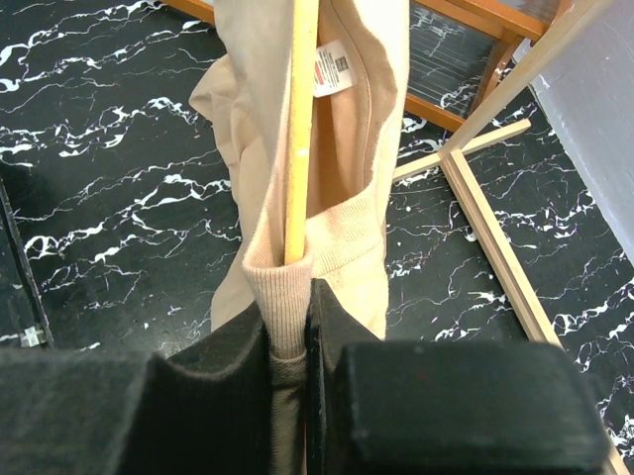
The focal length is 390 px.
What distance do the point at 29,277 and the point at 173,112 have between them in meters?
0.260

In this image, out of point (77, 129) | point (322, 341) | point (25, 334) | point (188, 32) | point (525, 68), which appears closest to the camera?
point (322, 341)

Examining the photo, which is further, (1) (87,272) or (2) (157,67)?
(2) (157,67)

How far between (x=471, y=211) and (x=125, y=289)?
43.1 cm

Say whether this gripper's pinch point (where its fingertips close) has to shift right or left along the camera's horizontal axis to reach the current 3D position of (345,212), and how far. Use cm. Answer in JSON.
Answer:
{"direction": "right", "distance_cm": 1.8}

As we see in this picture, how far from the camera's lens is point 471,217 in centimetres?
49.8

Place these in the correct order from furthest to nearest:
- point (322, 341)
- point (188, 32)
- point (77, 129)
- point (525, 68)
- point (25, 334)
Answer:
point (188, 32) → point (77, 129) → point (25, 334) → point (525, 68) → point (322, 341)

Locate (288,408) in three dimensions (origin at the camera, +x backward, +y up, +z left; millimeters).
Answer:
(-109, -47, 8)

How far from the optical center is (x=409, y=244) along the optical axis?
495 millimetres

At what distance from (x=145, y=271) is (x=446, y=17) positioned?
0.539 m

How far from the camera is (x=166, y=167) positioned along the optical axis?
48.3 centimetres

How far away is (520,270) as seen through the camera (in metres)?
0.458

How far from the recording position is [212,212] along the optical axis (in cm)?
47.8

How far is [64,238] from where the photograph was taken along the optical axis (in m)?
0.452

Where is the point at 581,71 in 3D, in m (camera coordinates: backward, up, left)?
(-0.512, 0.225, -0.350)

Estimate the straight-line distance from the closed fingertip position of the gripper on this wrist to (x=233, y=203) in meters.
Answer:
0.352

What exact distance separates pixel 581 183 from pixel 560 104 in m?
0.118

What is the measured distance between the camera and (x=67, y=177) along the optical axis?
1.536ft

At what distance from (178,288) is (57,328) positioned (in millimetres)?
137

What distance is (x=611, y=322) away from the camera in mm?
502

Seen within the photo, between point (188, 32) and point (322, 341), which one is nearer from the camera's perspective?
point (322, 341)

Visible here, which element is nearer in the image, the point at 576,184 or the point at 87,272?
the point at 87,272

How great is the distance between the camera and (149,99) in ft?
1.642

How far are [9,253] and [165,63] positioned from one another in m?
0.302

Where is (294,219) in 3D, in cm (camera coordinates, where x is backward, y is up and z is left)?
(-10.5, 0.6, 0.6)

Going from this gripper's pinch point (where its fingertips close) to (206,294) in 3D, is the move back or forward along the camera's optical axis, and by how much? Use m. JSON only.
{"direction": "forward", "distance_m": 0.306}

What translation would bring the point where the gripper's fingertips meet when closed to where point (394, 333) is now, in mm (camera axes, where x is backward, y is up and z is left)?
(-319, -95, -101)
